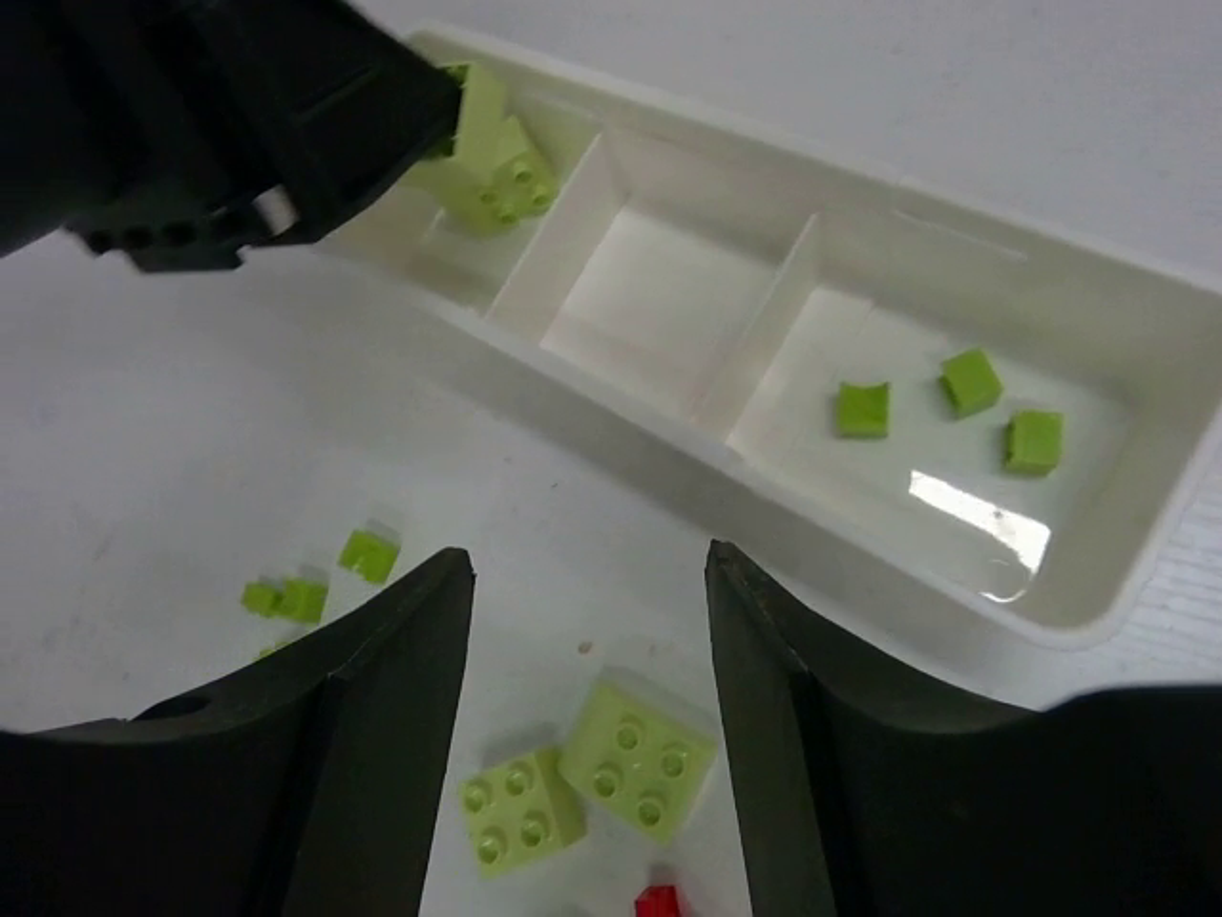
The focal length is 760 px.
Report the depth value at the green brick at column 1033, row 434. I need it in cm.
22.4 centimetres.
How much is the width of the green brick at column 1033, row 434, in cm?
1.5 centimetres.
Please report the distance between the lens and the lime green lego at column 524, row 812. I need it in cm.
24.4 centimetres.
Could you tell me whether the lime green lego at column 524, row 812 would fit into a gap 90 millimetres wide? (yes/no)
Yes.
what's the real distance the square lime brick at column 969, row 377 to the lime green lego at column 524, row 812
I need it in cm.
19.8 centimetres.
